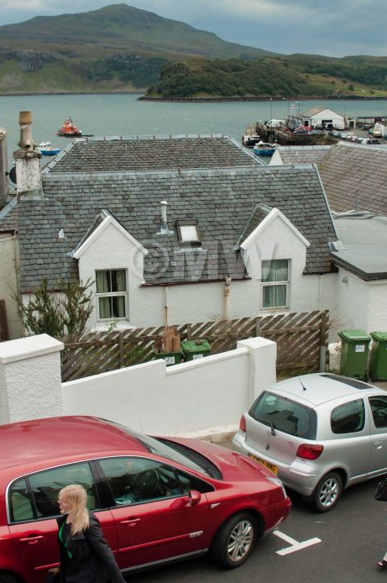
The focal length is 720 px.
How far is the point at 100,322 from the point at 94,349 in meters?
3.96

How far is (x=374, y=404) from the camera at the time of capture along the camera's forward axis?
10283 millimetres

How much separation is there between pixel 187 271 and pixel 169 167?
8.66 m

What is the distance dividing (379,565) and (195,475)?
92.5 inches

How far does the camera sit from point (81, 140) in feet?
83.4

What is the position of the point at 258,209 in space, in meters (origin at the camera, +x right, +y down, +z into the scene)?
(1.69, -2.11, 18.44)

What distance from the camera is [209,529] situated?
7840 millimetres

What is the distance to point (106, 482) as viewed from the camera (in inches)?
286

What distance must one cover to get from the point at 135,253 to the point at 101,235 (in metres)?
0.92

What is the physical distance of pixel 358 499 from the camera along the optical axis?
9980 millimetres

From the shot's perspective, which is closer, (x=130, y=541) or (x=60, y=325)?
(x=130, y=541)

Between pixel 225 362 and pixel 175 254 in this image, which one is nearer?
pixel 225 362

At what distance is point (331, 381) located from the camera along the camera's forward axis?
1061 cm

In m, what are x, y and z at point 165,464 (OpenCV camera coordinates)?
(-0.29, 1.82, 7.69)

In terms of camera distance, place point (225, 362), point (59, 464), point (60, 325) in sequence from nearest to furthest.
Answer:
point (59, 464) < point (225, 362) < point (60, 325)

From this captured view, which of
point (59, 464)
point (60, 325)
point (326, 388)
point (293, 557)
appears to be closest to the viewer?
point (59, 464)

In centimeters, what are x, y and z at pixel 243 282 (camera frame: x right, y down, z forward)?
(124, -22, 1773)

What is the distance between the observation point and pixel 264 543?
28.6 ft

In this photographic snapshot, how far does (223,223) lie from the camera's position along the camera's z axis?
18.3 meters

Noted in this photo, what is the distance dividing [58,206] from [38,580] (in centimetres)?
1182

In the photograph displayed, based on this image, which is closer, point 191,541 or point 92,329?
point 191,541

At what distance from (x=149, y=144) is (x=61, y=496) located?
20770mm

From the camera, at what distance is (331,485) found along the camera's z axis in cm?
965
